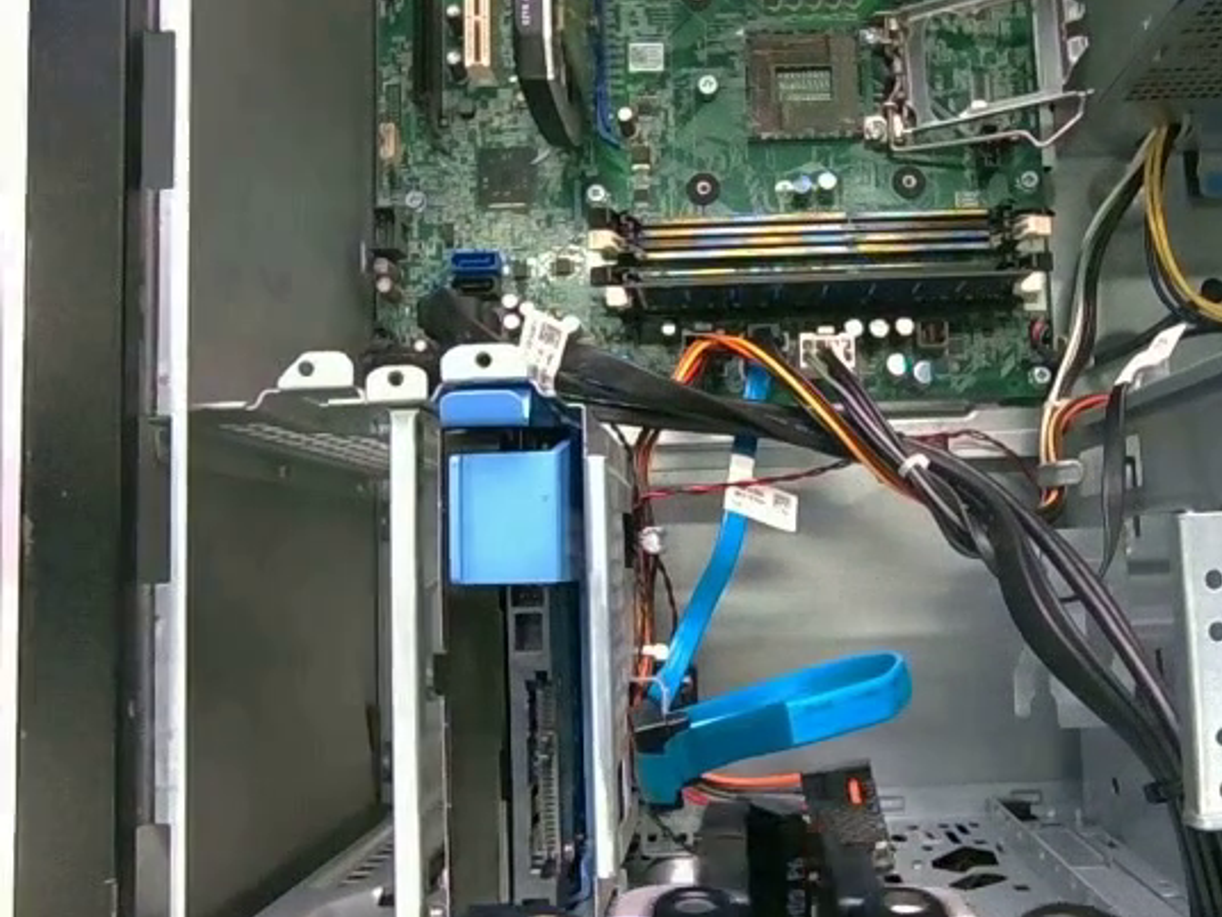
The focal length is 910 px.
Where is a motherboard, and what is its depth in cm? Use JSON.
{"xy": [641, 133], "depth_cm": 33.0}
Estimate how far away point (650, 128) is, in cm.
33.0
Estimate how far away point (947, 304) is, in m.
0.32
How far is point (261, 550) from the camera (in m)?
0.24
